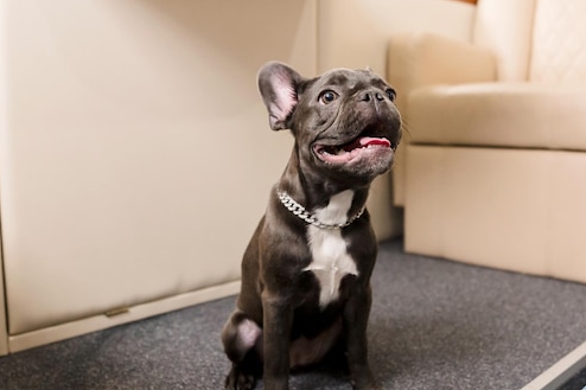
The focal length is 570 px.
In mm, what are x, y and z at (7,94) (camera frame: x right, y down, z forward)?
(-565, -200, 1130)

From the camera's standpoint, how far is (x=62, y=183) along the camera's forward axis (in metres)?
1.21

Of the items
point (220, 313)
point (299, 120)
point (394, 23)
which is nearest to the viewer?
point (299, 120)

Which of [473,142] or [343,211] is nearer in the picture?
[343,211]

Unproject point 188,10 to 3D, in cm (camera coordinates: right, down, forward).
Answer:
(-25, -45, 138)

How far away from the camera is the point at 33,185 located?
3.86 ft

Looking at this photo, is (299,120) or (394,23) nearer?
(299,120)

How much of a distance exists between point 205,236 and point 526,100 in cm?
95

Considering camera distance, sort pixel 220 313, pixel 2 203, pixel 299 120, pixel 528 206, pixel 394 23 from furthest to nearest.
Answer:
pixel 394 23 → pixel 528 206 → pixel 220 313 → pixel 2 203 → pixel 299 120

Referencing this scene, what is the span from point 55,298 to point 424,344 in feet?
2.61

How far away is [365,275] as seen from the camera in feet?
2.97

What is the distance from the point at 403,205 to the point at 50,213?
1203 mm

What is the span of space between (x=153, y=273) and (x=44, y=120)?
0.44 meters

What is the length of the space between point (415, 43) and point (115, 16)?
40.2 inches

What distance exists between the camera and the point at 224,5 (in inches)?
56.9

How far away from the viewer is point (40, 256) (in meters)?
1.20

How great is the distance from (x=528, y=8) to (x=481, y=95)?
65 centimetres

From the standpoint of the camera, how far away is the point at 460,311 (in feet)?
4.60

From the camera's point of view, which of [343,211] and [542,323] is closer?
[343,211]

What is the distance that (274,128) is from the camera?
92cm

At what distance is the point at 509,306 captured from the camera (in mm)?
1431

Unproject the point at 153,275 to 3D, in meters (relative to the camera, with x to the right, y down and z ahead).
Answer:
(-0.34, 0.20, 1.39)

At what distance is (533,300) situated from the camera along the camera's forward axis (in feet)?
4.82
